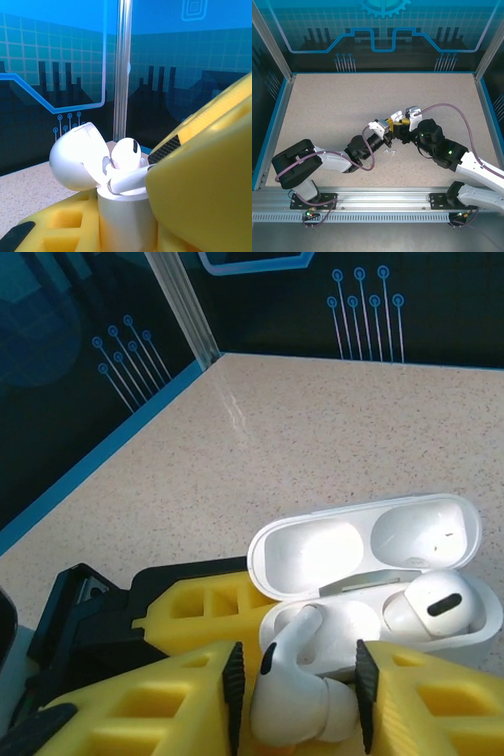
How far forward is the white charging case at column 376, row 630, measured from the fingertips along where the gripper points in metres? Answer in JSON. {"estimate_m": 0.010}
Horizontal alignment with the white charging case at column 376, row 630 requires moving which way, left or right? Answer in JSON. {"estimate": "right"}
